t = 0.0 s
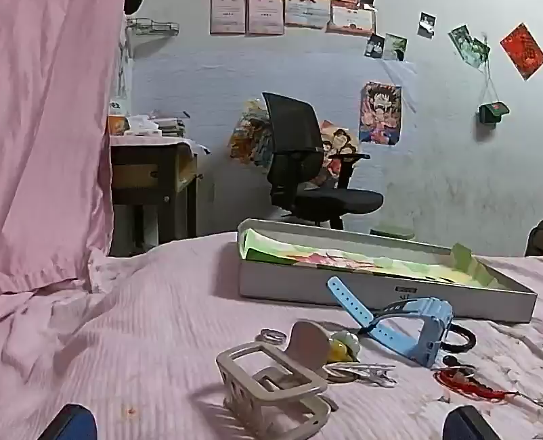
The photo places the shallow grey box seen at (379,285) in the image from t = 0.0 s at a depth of 38.7 centimeters.
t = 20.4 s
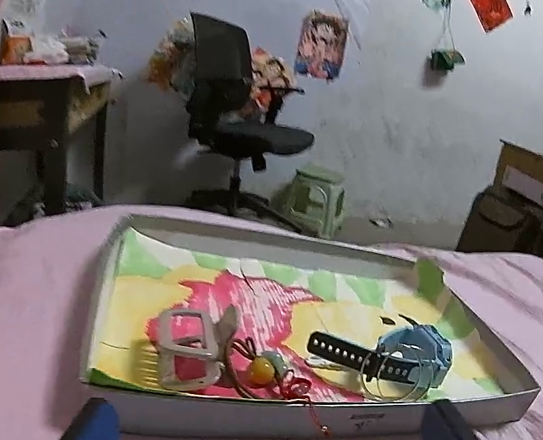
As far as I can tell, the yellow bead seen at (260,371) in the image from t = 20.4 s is 25.3 centimeters from the camera.
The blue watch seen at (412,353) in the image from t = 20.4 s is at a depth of 26.9 centimeters.
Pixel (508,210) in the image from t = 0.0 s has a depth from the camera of 250.0 centimeters.
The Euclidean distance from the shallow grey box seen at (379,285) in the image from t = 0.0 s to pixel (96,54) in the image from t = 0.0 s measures 104.8 centimeters.
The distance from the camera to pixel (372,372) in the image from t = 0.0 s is 24.6 centimeters.
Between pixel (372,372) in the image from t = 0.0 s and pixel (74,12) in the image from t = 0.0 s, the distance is 115.5 centimeters.
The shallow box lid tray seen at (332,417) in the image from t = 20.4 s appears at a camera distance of 21.4 centimeters.
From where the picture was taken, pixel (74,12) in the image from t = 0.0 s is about 95.4 centimeters away.
